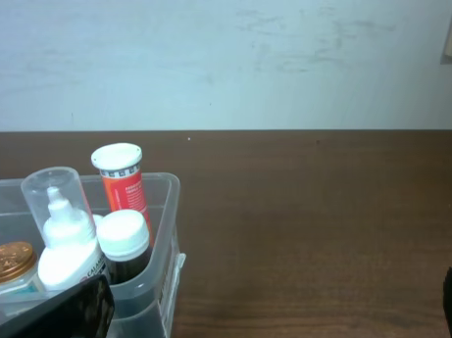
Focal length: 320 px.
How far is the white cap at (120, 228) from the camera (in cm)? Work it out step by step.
Real span ~ 3.4 cm
Endpoints: (116, 210), (129, 260)
Apparent span = sqrt((129 - 116)**2 + (260 - 210)**2) = 52 px
Distance = focal length * real span / apparent span = 320 * 3.4 / 52 = 20.9 cm
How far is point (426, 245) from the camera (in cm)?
35.2
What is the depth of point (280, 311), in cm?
28.1
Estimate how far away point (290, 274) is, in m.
0.317
